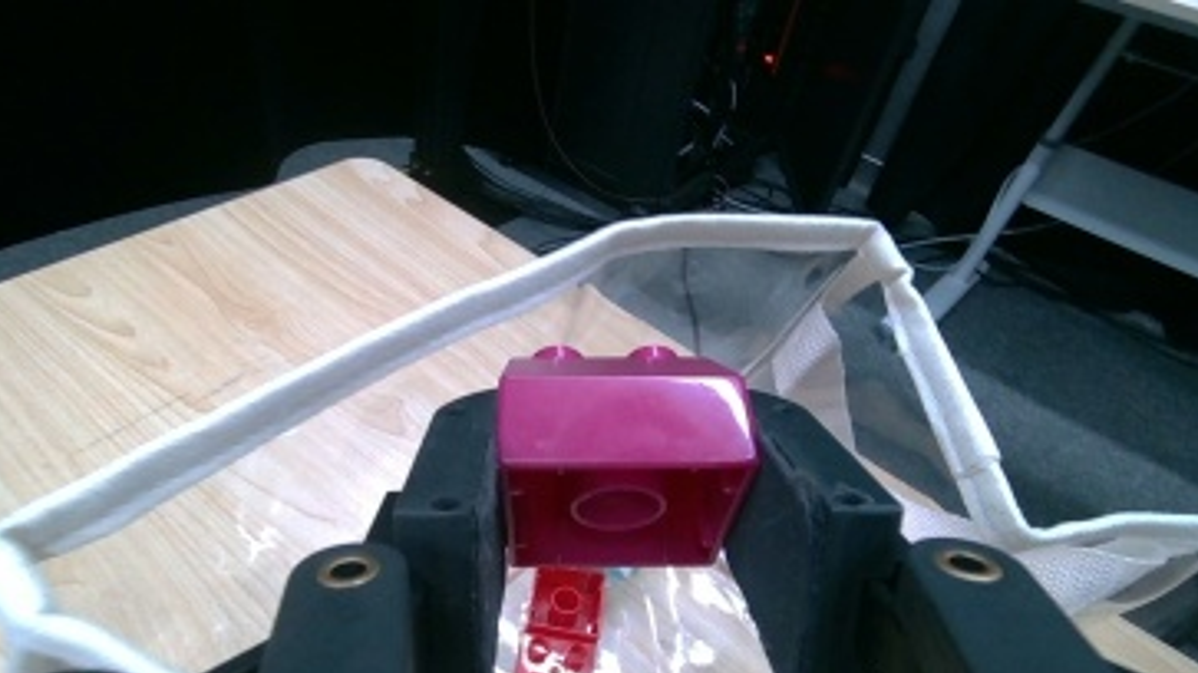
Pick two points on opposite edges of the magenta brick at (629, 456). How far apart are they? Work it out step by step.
Real size ≈ 3.2 cm
Edges: (499, 456), (757, 456)
Apparent size = 757 - 499 = 258 px
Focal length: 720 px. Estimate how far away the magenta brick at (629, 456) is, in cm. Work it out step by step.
Distance from the camera = focal length * real size / apparent size = 720 * 3.2 / 258 = 8.9 cm
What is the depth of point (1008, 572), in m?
0.067
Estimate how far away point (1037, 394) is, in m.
1.537
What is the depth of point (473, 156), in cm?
169.1
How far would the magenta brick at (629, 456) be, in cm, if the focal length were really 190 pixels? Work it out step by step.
Distance from the camera = focal length * real size / apparent size = 190 * 3.2 / 258 = 2.4 cm
